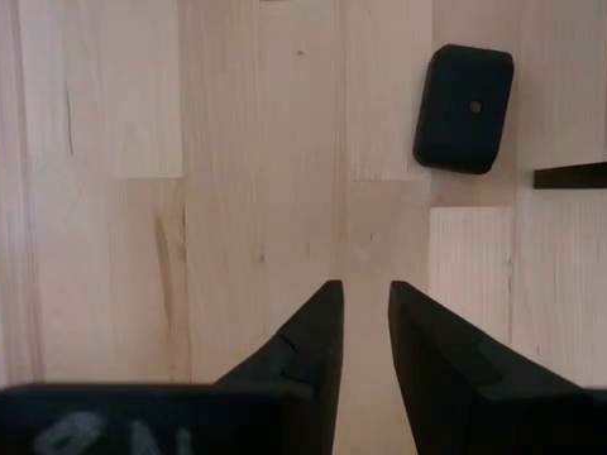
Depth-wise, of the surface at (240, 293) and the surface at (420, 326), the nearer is the surface at (420, 326).
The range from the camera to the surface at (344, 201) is 23.2 cm.
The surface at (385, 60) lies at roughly 22.2 cm from the camera.
